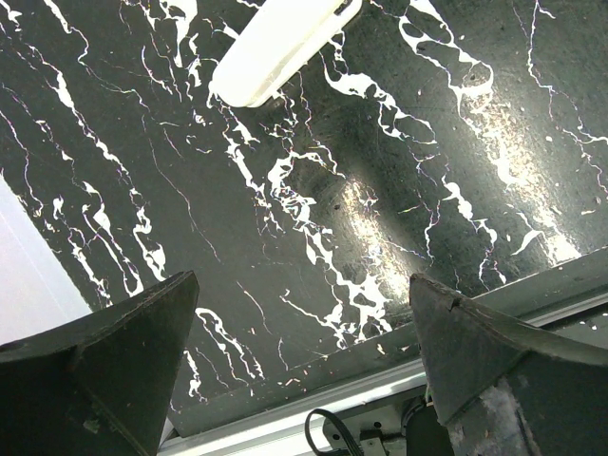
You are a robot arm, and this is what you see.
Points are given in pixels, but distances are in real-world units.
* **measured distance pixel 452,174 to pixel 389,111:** 0.060 metres
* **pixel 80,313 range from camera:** 0.364 metres
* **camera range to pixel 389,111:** 0.249 metres
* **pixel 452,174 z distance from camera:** 0.250 metres
